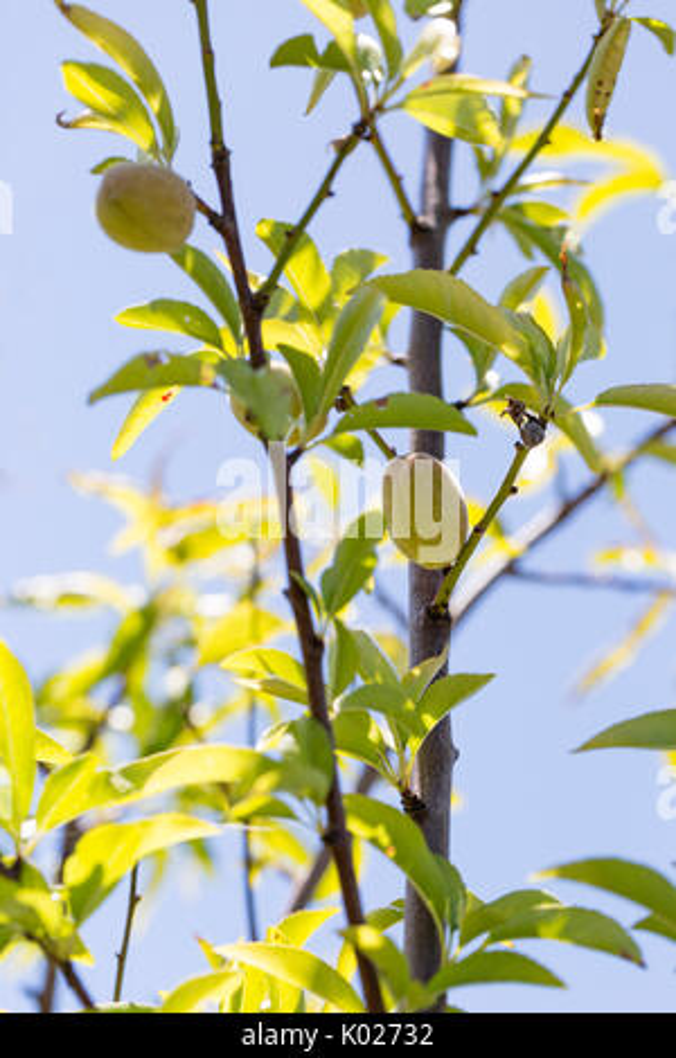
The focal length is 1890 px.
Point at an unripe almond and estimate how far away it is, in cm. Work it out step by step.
Position in the image: (424, 509)
Edge pixels: (406, 455), (442, 568)
Apparent span = √((442 − 406)² + (568 − 455)²) = 119 px
Real span ≈ 3.8 cm
Depth = focal length × real span ÷ apparent span = 1890 × 3.8 ÷ 119 = 60.4 cm
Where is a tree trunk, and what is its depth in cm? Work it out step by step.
Position in the image: (427, 579)
Edge pixels: (427, 978), (433, 133)
Apparent span = √((433 − 427)² + (978 − 133)²) = 845 px
Real span ≈ 27.5 cm
Depth = focal length × real span ÷ apparent span = 1890 × 27.5 ÷ 845 = 61.5 cm
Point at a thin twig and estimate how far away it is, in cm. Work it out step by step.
Position in the image: (321, 714)
Edge pixels: (289, 458), (370, 1011)
Apparent span = √((370 − 289)² + (1011 − 458)²) = 559 px
Real span ≈ 14.3 cm
Depth = focal length × real span ÷ apparent span = 1890 × 14.3 ÷ 559 = 48.3 cm
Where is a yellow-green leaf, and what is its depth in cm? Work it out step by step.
Position in the image: (122, 854)
Edge pixels: (66, 885), (194, 818)
Apparent span = √((194 − 66)² + (885 − 818)²) = 144 px
Real span ≈ 3.7 cm
Depth = focal length × real span ÷ apparent span = 1890 × 3.7 ÷ 144 = 48.6 cm
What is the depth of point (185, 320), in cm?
54.2
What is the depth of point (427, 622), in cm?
61.5
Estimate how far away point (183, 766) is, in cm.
47.2
